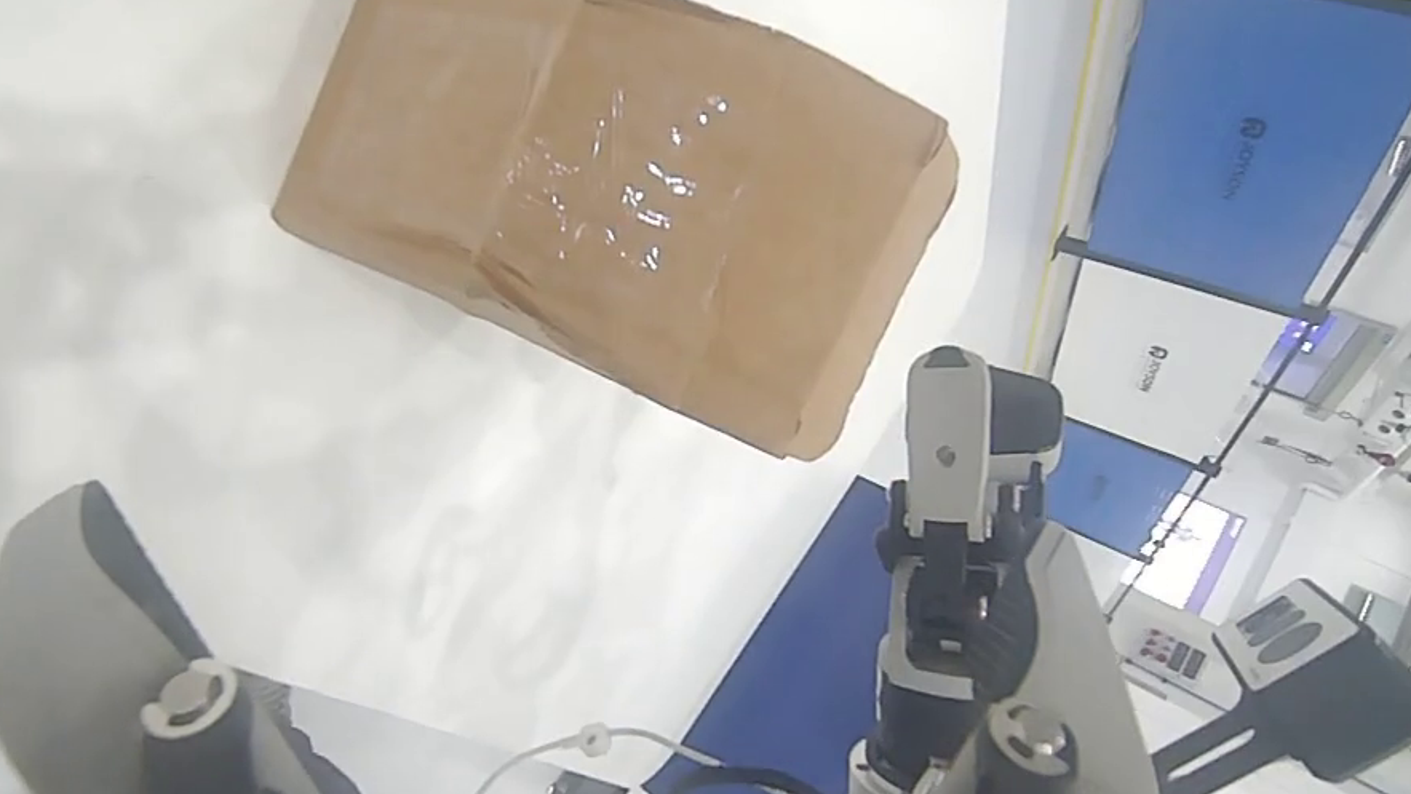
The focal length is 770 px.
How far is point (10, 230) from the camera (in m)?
0.157
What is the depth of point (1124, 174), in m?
3.325
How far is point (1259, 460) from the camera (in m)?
5.267
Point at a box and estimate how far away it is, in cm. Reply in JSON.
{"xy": [630, 174], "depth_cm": 15.8}
